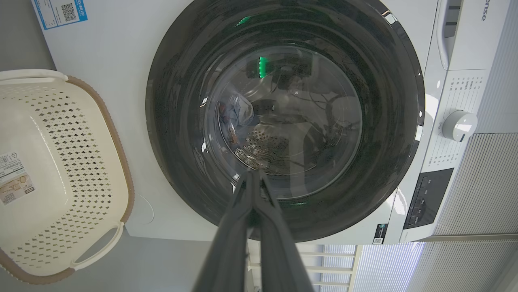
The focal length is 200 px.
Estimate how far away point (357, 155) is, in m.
0.343
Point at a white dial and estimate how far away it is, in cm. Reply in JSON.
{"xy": [459, 125], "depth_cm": 31.6}
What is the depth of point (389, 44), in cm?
25.6
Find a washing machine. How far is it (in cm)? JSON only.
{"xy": [113, 60], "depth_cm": 33.7}
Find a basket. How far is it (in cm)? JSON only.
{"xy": [53, 162], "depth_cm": 36.6}
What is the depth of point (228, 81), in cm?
34.6
